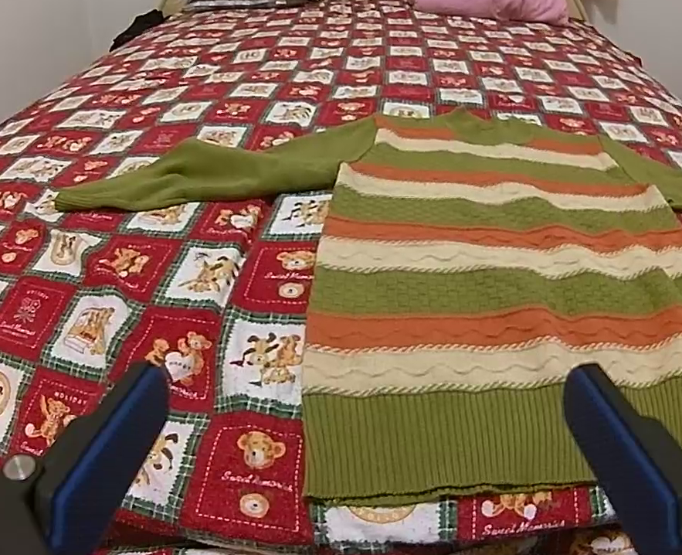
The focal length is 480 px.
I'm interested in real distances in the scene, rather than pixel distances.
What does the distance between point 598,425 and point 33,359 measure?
0.43m

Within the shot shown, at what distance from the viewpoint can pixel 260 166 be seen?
1.754ft

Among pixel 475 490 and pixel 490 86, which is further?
pixel 490 86

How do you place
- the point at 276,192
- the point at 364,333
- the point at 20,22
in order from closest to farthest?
the point at 364,333 → the point at 276,192 → the point at 20,22

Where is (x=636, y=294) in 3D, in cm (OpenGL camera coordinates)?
(26.5, -2.1, -36.6)

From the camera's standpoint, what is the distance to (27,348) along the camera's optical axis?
36.2cm

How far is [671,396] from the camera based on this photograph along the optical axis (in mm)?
291

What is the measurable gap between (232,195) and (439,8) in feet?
3.89

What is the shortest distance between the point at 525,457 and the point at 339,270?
0.22 m

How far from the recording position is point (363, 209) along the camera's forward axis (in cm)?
47.8

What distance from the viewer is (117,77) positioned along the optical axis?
976 mm

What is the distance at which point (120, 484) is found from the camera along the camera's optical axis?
0.09m

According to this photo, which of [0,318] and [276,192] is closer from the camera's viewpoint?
[0,318]

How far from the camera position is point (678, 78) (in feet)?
5.68

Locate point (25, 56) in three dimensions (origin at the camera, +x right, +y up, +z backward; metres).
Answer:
(-1.434, 0.942, -1.592)

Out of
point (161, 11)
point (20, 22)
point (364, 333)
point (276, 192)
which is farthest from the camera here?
point (161, 11)

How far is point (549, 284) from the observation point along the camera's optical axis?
0.39m

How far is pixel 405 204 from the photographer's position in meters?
0.49

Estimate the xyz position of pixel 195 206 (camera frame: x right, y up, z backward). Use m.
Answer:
(-0.169, 0.079, -0.521)

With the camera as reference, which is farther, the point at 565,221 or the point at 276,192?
the point at 276,192

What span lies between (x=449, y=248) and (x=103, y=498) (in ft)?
1.25

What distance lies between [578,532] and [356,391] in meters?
0.19

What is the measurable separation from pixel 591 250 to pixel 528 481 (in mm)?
247
